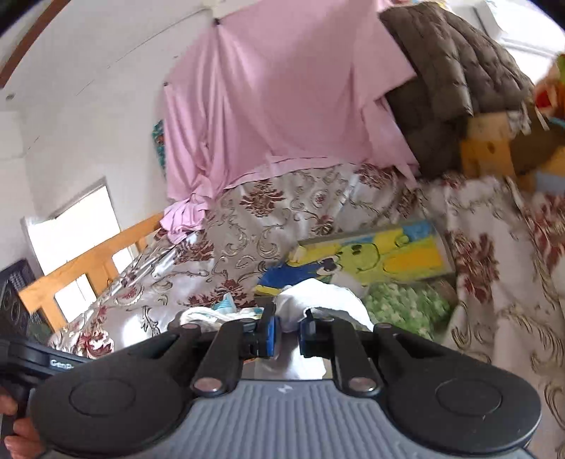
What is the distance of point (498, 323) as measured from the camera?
210mm

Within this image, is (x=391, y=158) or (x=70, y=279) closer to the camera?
(x=70, y=279)

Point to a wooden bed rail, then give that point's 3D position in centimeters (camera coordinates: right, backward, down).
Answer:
(84, 268), at (-55.4, -56.6, 6.3)

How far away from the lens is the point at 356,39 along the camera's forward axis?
80.8 centimetres

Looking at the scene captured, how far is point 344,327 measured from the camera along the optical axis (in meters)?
0.091

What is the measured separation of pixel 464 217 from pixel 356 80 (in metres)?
0.695

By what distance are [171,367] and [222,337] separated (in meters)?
0.023

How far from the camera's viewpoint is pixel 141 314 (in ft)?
1.332

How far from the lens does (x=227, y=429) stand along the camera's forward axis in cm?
4.2

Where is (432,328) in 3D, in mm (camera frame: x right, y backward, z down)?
(173, -263, 97)

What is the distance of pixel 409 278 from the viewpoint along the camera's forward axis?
0.337 m

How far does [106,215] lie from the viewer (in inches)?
58.97

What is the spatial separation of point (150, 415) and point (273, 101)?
48.14 inches

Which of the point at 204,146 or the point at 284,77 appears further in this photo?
the point at 204,146

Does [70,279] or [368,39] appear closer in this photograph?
[70,279]

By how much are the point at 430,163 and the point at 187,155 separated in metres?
1.096

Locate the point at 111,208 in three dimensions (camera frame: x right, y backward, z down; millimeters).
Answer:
(-1172, -1473, -245)

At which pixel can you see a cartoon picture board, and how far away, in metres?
[367,257], 0.539 metres

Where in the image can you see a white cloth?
(317, 300)

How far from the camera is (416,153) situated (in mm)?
732
